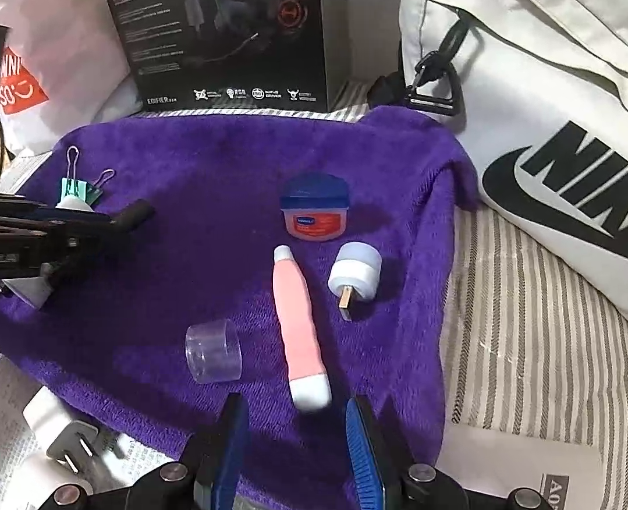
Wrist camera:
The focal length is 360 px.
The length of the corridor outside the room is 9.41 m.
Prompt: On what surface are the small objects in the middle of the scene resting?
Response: They are resting on a purple cloth.

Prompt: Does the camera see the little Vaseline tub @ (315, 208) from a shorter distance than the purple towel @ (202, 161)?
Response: yes

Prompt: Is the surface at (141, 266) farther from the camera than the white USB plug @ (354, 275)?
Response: yes

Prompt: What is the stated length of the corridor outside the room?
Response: The corridor is stated to be 9.41 m long.

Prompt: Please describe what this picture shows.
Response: The picture shows a pink and white tube-shaped item, a small Vaseline tub, a clear cap and a white USB device on a purple cloth, with gripper jaws at the lower edge and a black box and a white Nike bag behind.

